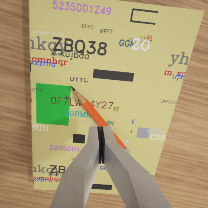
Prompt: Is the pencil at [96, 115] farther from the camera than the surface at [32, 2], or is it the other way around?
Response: The pencil at [96, 115]

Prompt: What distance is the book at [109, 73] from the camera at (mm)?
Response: 181 mm

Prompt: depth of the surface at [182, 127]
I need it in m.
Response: 0.238 m

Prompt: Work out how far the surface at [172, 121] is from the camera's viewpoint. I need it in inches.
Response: 9.2 in

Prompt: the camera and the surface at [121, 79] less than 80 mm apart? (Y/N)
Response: N

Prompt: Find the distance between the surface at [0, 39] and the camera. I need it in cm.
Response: 17.9 cm

